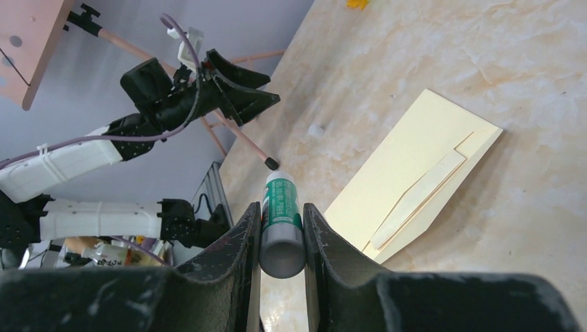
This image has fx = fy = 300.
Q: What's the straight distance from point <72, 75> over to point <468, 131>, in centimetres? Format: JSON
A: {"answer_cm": 82.4}
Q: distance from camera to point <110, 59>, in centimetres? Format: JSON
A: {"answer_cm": 71.0}
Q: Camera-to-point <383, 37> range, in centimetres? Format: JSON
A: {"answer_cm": 47.9}
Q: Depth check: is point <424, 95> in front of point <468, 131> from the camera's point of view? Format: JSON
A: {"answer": false}
